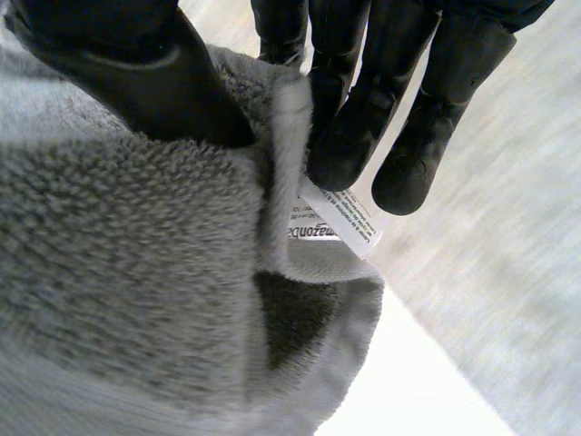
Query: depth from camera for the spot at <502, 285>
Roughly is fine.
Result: 0.50m
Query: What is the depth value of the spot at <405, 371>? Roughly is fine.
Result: 0.43m
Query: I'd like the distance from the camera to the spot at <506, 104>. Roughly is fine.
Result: 0.49m
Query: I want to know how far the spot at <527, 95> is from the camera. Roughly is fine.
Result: 0.48m
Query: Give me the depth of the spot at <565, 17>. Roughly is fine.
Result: 0.46m
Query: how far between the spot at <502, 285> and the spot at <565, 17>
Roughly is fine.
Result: 0.36m
